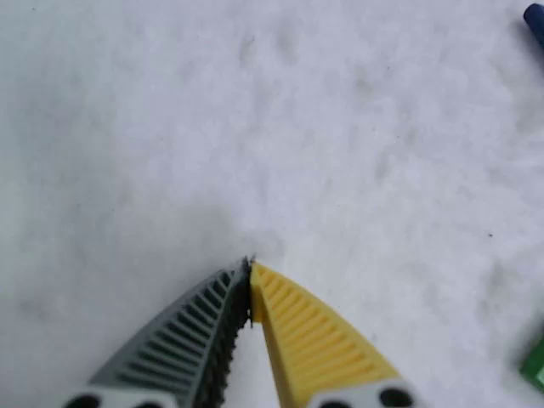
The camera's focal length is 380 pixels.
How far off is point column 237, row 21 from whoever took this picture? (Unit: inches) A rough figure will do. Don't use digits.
Six inches

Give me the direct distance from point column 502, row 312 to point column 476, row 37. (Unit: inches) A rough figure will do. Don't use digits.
Four inches

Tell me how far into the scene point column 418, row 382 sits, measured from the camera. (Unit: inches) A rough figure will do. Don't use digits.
Five inches

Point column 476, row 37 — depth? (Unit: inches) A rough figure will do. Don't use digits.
Six inches

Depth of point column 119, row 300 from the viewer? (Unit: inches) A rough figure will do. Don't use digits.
Six inches

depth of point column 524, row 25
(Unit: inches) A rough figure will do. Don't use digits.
Six inches

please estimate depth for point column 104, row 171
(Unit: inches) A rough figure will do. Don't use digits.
Six inches

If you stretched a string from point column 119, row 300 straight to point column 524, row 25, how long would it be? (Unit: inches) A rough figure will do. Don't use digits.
Seven inches

